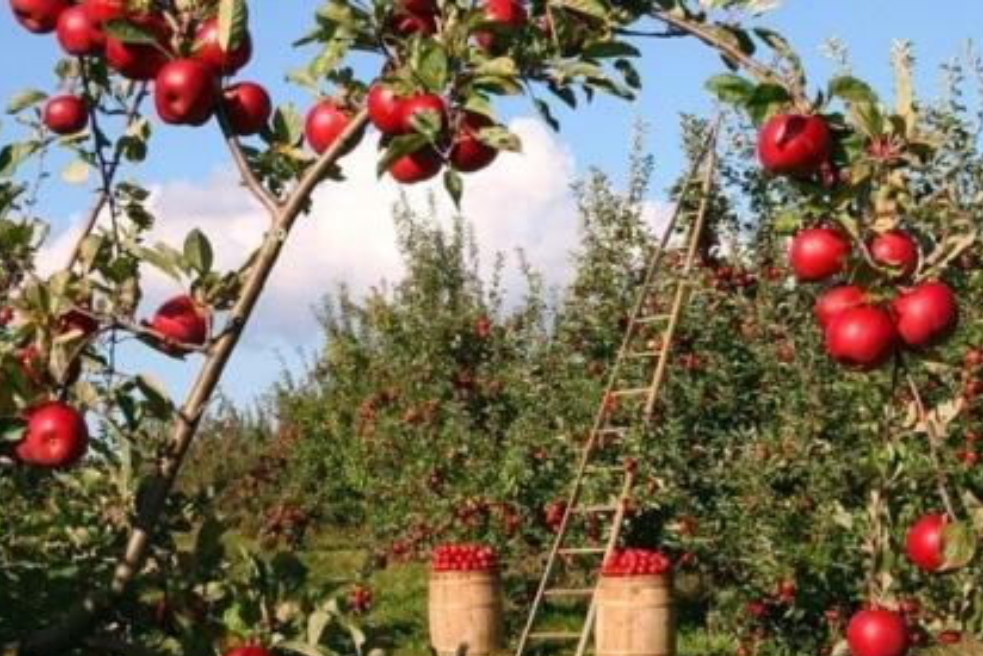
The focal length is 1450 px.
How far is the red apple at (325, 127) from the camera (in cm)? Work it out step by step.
Edge pixels: (347, 107), (310, 148)
Real span ≈ 7.0 cm
Span in pixels = √((347 - 310)² + (148 - 107)²) = 55 px
Distance = focal length · real span / span in pixels = 1450 · 7.0 / 55 = 184.5 cm
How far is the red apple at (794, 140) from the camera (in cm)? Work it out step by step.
Edge pixels: (757, 144), (831, 144)
Real span ≈ 8.4 cm
Span in pixels = 831 - 757 = 74 px
Distance = focal length · real span / span in pixels = 1450 · 8.4 / 74 = 164.6 cm
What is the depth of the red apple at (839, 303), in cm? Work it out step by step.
Edge pixels: (816, 320), (862, 289)
Real span ≈ 6.3 cm
Span in pixels = √((862 - 816)² + (320 - 289)²) = 55 px
Distance = focal length · real span / span in pixels = 1450 · 6.3 / 55 = 166.1 cm
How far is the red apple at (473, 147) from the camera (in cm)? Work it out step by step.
Edge pixels: (471, 111), (471, 173)
Real span ≈ 7.3 cm
Span in pixels = 173 - 111 = 62 px
Distance = focal length · real span / span in pixels = 1450 · 7.3 / 62 = 170.7 cm
